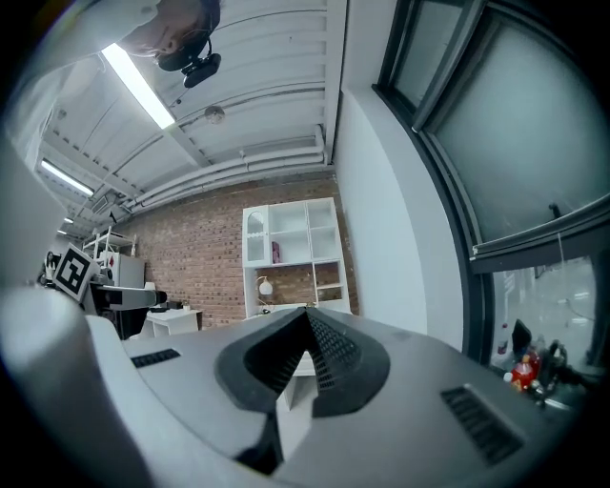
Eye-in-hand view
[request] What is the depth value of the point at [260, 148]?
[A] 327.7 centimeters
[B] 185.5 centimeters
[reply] B
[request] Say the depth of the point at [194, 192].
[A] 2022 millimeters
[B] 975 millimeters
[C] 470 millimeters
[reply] A
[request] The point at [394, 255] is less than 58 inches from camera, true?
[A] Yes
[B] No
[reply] A
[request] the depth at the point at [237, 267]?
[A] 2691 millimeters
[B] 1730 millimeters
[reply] B
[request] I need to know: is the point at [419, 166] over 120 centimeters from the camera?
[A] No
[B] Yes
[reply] A
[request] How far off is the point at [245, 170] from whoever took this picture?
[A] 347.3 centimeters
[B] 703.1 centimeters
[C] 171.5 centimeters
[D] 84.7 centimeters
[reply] C
